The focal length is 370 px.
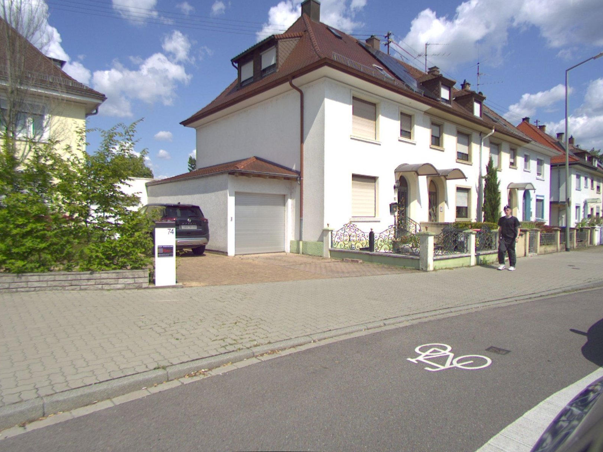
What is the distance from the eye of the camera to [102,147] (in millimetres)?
6693

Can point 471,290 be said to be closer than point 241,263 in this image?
Yes

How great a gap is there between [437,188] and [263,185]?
31.7ft

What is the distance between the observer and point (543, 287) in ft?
28.5

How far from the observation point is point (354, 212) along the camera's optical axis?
14.3 m

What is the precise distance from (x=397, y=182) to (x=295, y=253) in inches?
211

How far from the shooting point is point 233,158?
17.1m

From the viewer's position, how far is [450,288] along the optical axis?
8116mm

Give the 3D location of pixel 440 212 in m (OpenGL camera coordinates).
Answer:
(6.70, 0.66, -18.73)

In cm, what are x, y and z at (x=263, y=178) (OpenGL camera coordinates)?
(-137, 162, -1325)

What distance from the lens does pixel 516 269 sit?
35.6 feet

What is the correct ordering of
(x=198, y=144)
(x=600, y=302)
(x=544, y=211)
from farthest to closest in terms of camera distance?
1. (x=544, y=211)
2. (x=198, y=144)
3. (x=600, y=302)

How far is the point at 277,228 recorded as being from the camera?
14.1m

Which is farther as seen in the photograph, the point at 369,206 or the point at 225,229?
the point at 369,206

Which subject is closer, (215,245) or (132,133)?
(132,133)

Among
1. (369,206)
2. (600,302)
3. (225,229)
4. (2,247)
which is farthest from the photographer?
(369,206)

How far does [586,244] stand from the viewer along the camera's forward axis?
20776 millimetres

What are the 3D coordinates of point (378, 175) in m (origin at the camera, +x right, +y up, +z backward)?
(3.05, 1.93, -15.09)

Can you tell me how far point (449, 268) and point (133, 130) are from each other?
8496 mm

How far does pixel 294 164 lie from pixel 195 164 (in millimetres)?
7888

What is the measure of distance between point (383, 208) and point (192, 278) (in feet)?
30.7

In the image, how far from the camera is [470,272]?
1015 cm

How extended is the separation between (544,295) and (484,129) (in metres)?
15.5
